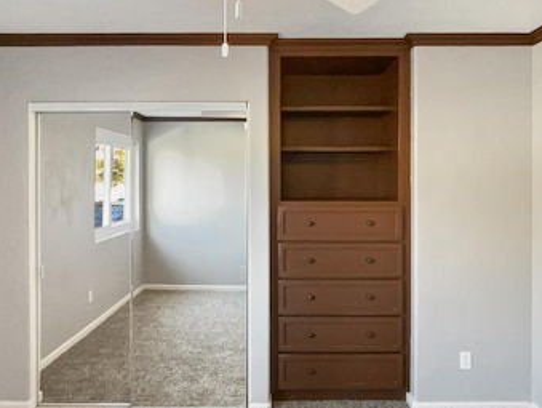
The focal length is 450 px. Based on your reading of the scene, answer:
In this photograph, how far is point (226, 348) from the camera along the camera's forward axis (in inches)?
135

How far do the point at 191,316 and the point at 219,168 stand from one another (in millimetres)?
1166

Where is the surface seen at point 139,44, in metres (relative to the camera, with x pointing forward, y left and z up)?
(2.97, 0.86, 1.05)

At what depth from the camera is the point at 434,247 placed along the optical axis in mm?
2953

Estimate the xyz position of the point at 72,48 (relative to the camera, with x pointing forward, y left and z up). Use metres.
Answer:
(2.99, 1.31, 1.03)

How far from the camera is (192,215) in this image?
334cm

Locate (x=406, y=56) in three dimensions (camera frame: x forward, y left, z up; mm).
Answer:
(3038, -923, 1000)

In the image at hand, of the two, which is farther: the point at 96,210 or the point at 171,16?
the point at 96,210

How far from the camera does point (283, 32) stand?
288cm

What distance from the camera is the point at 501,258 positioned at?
294 cm

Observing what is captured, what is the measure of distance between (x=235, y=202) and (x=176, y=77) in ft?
3.04

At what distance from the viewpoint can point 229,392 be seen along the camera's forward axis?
317 centimetres

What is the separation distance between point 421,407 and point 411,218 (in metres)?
1.24

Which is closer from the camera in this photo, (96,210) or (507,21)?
(507,21)

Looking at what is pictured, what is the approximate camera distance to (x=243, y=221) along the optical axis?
3135 mm

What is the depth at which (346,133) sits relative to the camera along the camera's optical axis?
3.41 metres

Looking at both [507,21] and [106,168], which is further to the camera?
[106,168]

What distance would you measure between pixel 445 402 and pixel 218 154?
2.28 metres

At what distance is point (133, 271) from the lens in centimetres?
332

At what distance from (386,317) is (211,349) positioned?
1.37 meters

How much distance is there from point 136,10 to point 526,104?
2494 millimetres
